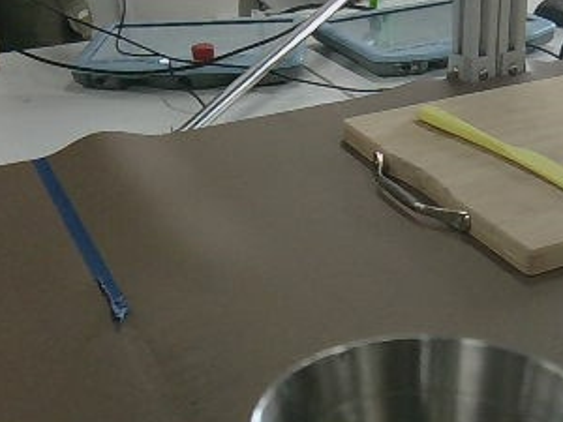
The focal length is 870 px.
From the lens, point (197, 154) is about 66.3 centimetres away.
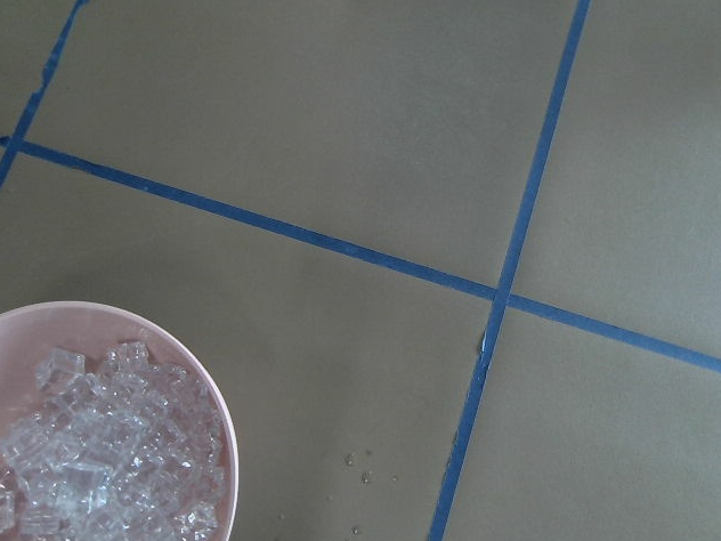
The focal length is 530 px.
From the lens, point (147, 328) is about 30.8 centimetres away.
